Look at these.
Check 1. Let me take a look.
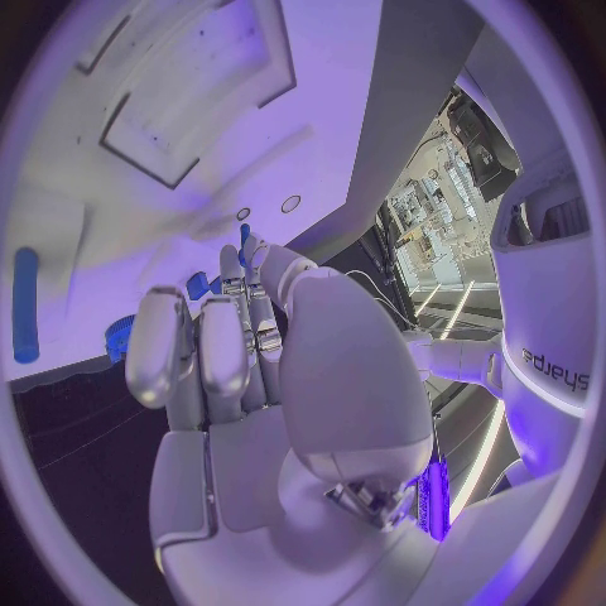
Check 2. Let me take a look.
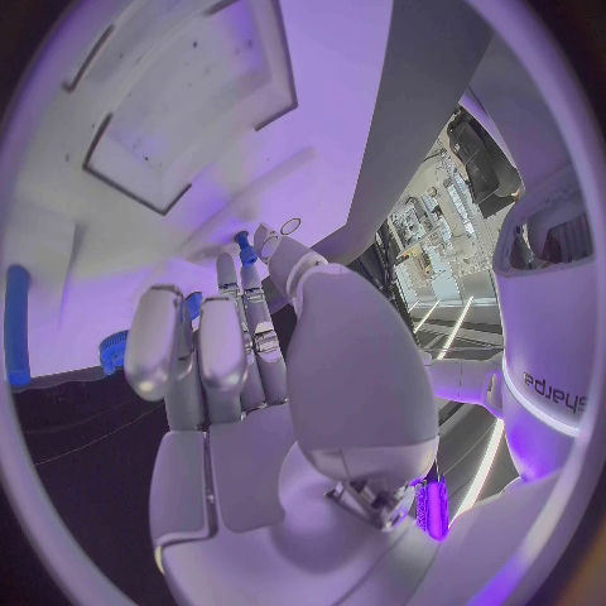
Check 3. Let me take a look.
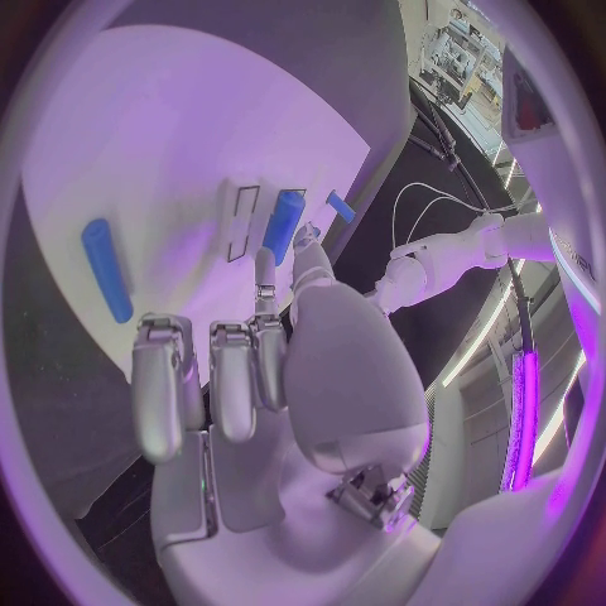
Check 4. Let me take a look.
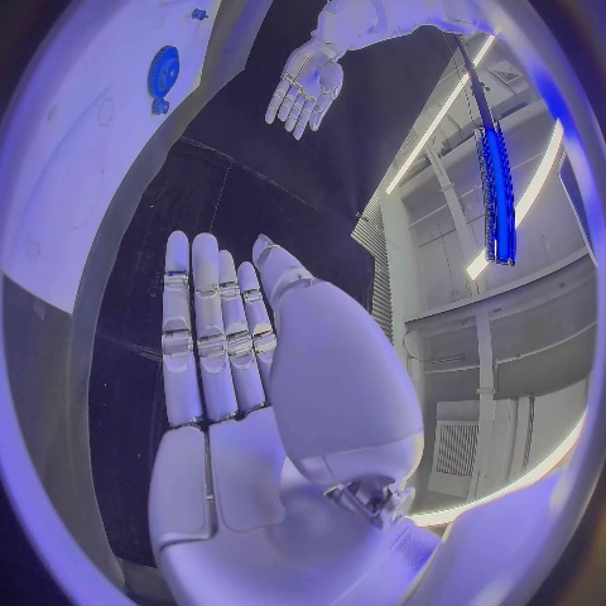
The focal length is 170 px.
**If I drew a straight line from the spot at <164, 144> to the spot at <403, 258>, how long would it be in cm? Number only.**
214.7

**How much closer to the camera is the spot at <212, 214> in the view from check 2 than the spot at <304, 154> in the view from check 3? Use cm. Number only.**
4.4

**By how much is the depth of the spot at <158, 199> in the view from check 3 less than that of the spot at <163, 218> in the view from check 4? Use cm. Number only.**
56.1

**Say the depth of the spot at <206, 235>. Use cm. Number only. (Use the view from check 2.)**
11.0

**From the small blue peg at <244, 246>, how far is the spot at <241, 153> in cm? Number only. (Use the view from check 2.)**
6.1

